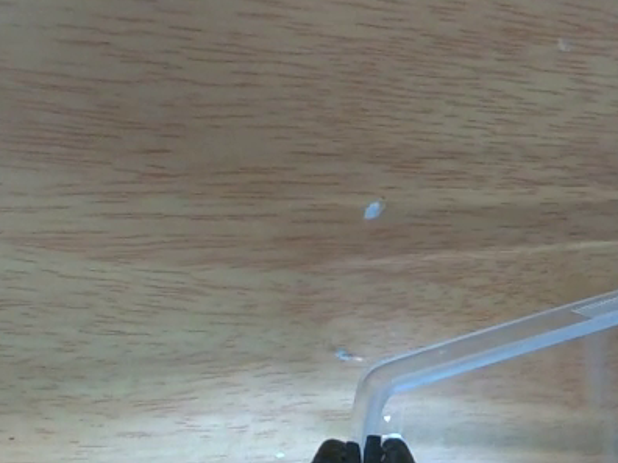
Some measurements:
### Tell me the distance from the camera to pixel (195, 47).
About 4.0 inches.

### How far does pixel (152, 356) lie from the point of view of this shot?
About 4.5 inches.

### How far into the scene is pixel (170, 242), counting from the camera?
About 4.3 inches.

### Tell me how far into the scene pixel (309, 289) sits, measured from the camera.
About 4.6 inches.

### Say whether pixel (228, 52) is located less than 2 inches from the camera that shot this.
No.

### How far into the scene is pixel (556, 123), counting from the camera?
About 4.5 inches.

### Say whether pixel (153, 209) is located less than 2 inches from the camera that shot this.
No.

